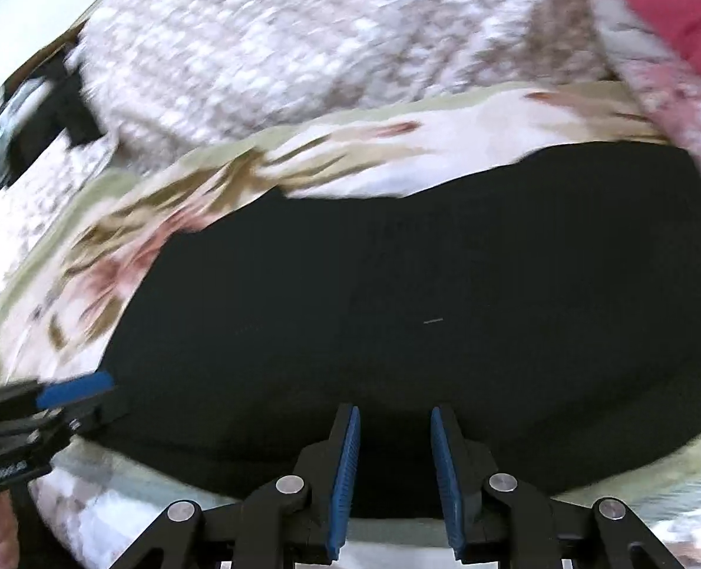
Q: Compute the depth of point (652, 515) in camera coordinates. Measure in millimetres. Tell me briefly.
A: I'd say 73 mm.
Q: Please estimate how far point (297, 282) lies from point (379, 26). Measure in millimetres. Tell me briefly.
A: About 401 mm, straight-line.
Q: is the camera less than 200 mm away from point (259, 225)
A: no
